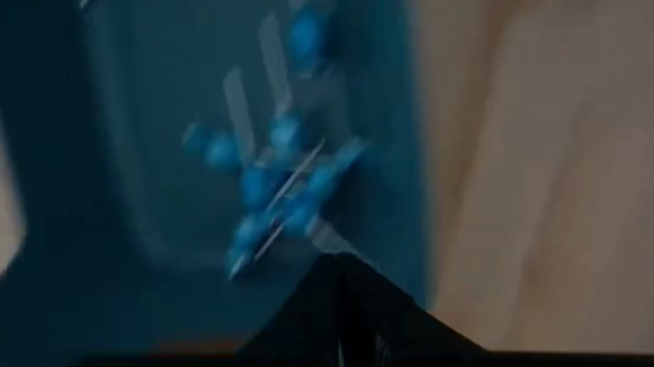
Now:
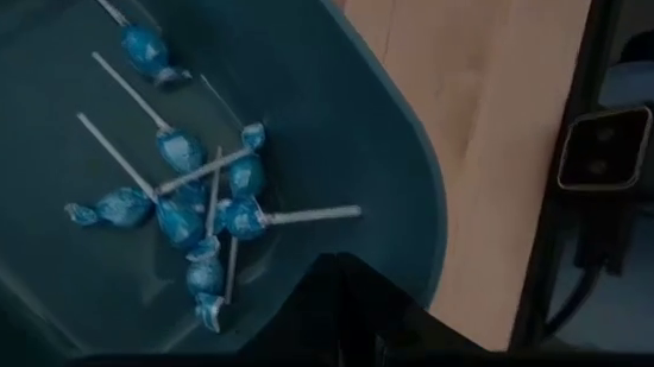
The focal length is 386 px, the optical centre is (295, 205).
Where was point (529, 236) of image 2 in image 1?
out of view
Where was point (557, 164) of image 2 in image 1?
out of view
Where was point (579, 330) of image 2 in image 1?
out of view
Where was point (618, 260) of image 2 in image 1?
out of view
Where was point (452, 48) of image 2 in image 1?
out of view
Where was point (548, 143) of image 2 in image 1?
out of view
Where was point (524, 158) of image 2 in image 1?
out of view
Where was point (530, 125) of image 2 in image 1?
out of view
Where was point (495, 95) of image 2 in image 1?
out of view
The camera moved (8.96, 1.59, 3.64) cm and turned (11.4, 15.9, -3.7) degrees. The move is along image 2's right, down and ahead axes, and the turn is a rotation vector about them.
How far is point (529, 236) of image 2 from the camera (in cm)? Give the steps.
Same point in image 1: out of view, so can't triangulate
Estimated depth ≈ 23.4 cm
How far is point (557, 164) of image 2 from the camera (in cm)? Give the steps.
Same point in image 1: out of view, so can't triangulate
Estimated depth ≈ 23.2 cm
